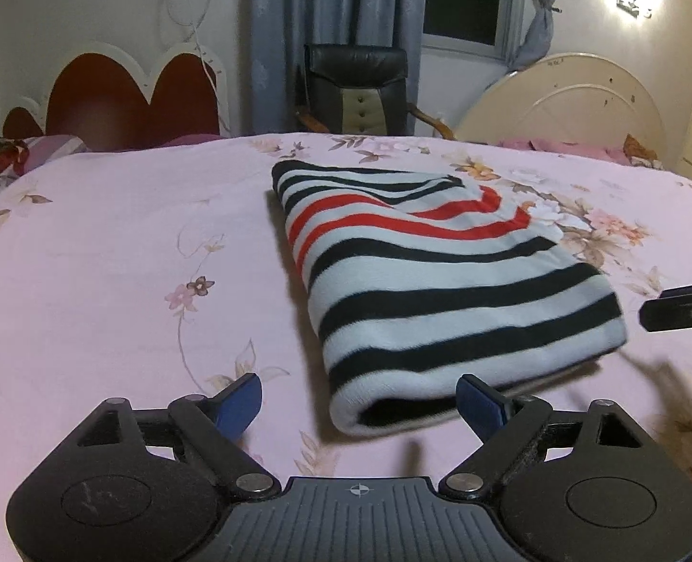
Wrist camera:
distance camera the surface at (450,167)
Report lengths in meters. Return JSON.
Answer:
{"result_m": 0.48}
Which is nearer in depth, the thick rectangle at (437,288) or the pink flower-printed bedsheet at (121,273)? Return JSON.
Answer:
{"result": "thick rectangle"}
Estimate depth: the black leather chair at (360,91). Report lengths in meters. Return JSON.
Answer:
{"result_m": 1.32}
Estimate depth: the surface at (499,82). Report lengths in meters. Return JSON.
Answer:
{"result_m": 1.55}
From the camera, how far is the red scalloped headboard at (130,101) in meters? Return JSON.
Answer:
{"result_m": 1.31}
